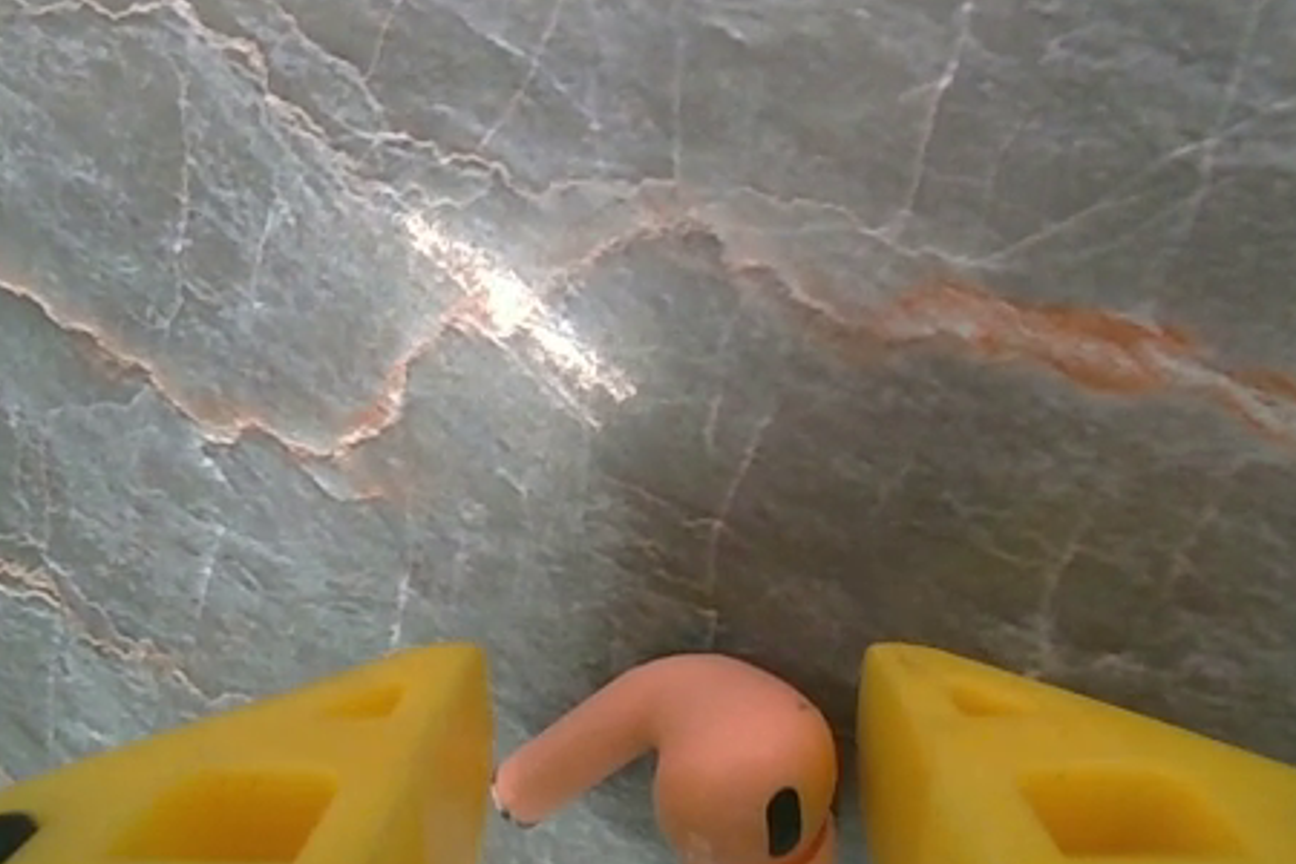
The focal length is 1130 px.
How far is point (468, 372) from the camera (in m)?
0.103
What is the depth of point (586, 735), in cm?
9.7
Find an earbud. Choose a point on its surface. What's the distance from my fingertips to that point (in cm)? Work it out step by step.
Where the fingertips would meet: pixel (675, 693), depth: about 9.3 cm
Earbud: pixel (747, 776), depth: about 8.7 cm
Forward = object depth - fingertip depth = 8.7 - 9.3 = -0.6 cm
Right of the fingertips: about 0.6 cm
Down from the fingertips: about 0.4 cm
Straight-line distance = sqrt(forward^2 + right^2 + down^2) = sqrt((-0.6)^2 + 0.6^2 + 0.4^2) = 0.9 cm
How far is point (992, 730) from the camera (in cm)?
7.4
